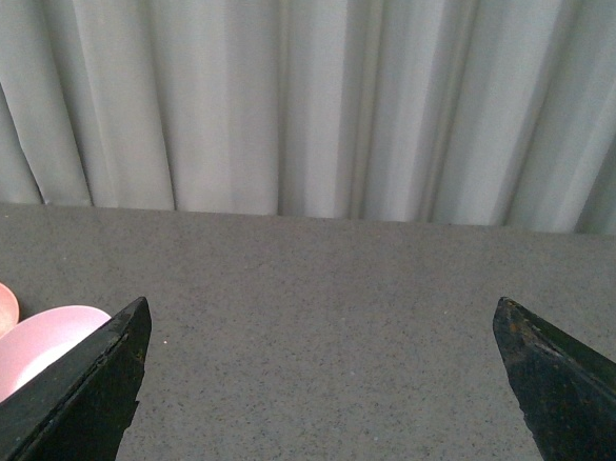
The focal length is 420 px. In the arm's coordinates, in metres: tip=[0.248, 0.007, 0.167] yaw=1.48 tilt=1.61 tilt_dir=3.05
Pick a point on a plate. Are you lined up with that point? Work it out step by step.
Plate: at (41, 339)
Going straight down, the gripper lands: below the image
Error right in the image ≈ -0.258 m
Error up in the image ≈ 0.240 m
Image right, in the arm's axes = (cos(yaw), sin(yaw)) = (cos(1.48), sin(1.48)) = (0.091, 0.996)
Image up, in the arm's axes = (-sin(yaw), cos(yaw)) = (-0.996, 0.091)
Move = error right × image right + error up × image up = -0.258 × (0.091, 0.996) + 0.240 × (-0.996, 0.091) = (-0.263, -0.235) m
New position = tip + move = (0.248, 0.007) + (-0.263, -0.235) = (-0.015, -0.228) m
Distance to move = √((-0.263)² + (-0.235)²) = 0.353 m
Lined up (within 0.02 m)? 0.353 ≥ 0.02, so no
